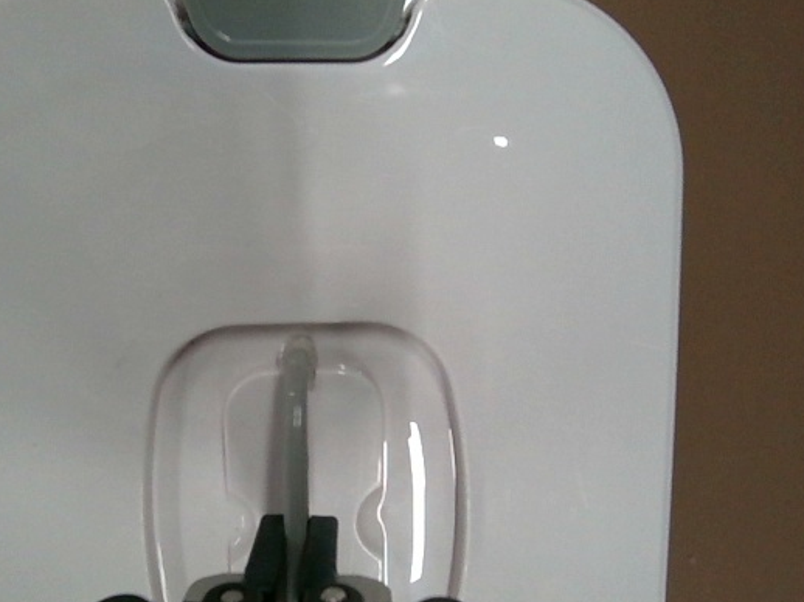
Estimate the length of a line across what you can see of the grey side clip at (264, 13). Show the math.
Real span ~ 5.8 cm
Edges: (188, 13), (402, 13)
Apparent span = 402 - 188 = 214 px
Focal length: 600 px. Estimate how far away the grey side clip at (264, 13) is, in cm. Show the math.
Distance = focal length * real span / apparent span = 600 * 5.8 / 214 = 16.3 cm
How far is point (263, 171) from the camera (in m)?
0.170
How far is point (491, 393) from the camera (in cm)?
18.2
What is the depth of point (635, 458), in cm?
18.8
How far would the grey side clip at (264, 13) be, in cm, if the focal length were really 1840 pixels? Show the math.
Distance = focal length * real span / apparent span = 1840 * 5.8 / 214 = 49.9 cm
